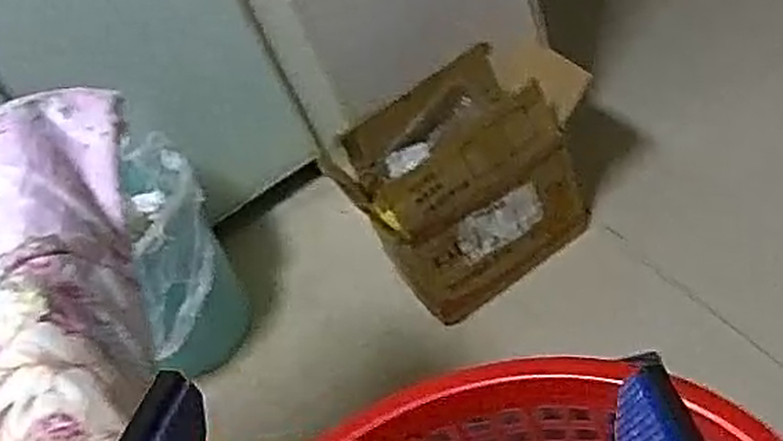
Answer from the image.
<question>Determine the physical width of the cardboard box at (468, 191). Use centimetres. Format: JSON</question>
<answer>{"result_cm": 31.8}</answer>
